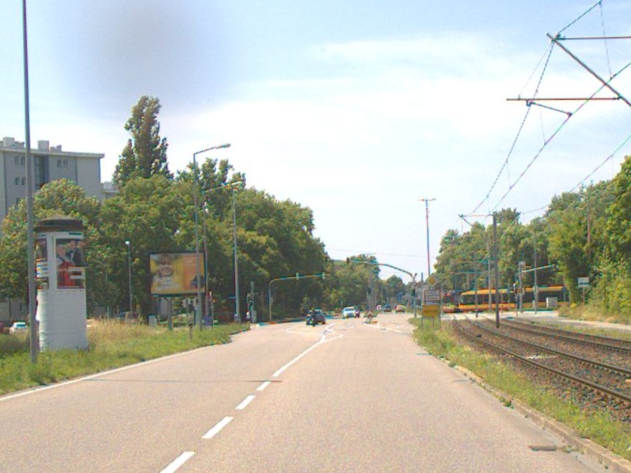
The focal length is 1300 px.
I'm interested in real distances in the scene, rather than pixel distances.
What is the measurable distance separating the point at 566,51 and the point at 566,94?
973 mm

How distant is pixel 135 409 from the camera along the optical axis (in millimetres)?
19526

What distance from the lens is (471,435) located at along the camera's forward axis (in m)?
15.9

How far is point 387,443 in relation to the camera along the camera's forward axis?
48.5 feet

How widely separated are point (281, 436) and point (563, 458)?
3.67m

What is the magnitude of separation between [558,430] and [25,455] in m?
6.69

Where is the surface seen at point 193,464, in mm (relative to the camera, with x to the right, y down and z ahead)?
(-1201, 2147, 12845)

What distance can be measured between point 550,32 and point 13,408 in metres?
15.2

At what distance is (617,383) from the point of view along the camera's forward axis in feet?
79.4

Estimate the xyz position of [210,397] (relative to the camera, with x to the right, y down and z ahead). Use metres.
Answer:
(-1.79, 2.62, 22.25)

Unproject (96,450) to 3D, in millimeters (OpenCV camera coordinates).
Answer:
(-2382, 2218, 14181)

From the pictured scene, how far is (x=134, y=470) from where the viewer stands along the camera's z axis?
40.3 feet

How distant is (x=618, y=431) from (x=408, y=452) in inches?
109

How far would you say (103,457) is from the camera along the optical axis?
1348 cm

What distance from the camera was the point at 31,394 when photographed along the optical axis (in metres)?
23.2

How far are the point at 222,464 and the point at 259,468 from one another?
530 mm

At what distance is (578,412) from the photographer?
17.4m

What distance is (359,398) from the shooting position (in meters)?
22.1
